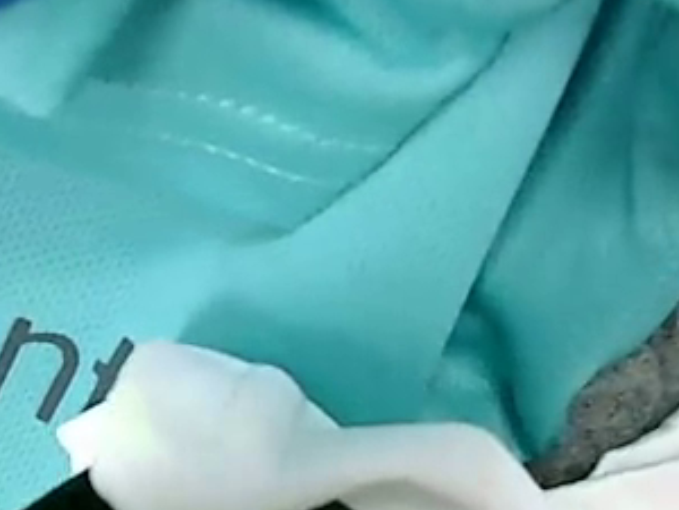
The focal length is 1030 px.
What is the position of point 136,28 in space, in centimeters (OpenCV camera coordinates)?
(-1.9, -2.2, 9.8)

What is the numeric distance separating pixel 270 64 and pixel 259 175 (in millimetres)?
14

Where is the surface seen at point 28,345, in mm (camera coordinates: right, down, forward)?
(-43, 12, 138)

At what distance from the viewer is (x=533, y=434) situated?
0.142 meters

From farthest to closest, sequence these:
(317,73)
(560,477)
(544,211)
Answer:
(560,477) → (544,211) → (317,73)

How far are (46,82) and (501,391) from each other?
7.9 centimetres

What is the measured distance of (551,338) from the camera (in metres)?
0.132

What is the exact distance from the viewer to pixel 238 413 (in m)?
0.121

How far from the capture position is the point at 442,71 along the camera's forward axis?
0.107m

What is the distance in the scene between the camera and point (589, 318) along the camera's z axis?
0.129 metres

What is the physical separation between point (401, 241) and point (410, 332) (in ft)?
0.042

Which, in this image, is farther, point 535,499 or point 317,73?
point 535,499

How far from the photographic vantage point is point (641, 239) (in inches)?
4.71

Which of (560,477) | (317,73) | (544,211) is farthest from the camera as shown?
(560,477)

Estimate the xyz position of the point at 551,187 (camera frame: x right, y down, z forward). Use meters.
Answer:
(0.025, -0.008, 0.125)

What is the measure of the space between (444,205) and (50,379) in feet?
0.200

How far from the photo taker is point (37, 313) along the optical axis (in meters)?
0.137

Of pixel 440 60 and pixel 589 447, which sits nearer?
pixel 440 60

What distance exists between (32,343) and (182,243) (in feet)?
0.085

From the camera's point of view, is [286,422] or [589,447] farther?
[589,447]

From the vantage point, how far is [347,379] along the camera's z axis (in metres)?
0.131

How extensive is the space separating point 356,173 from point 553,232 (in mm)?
27

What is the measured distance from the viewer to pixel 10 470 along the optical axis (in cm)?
14.3
